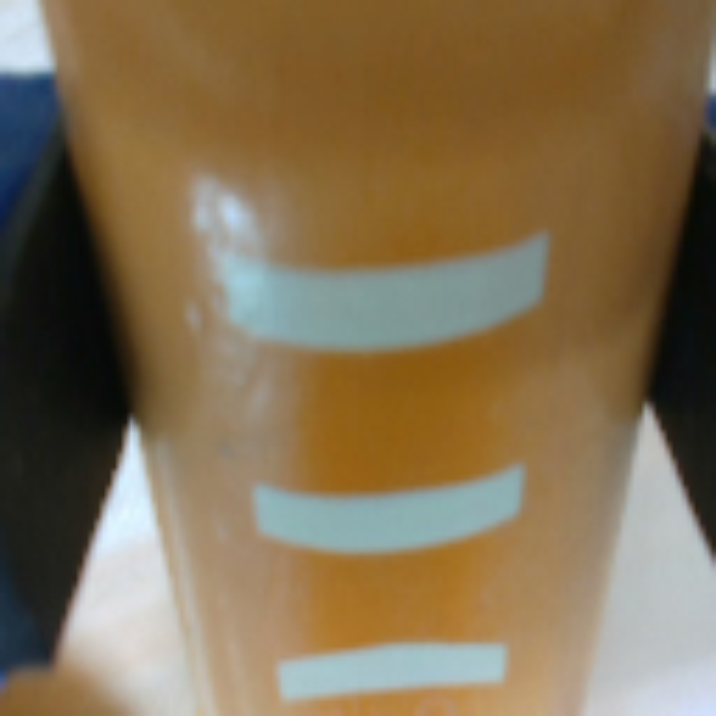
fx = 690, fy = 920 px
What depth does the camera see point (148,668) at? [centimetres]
18.7 cm.

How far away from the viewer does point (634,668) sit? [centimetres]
20.0 cm.

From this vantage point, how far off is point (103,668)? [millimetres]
186 mm.

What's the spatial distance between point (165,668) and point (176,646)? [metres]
0.008 m.

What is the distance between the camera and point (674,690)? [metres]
0.207 m.

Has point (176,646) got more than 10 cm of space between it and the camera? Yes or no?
Yes.

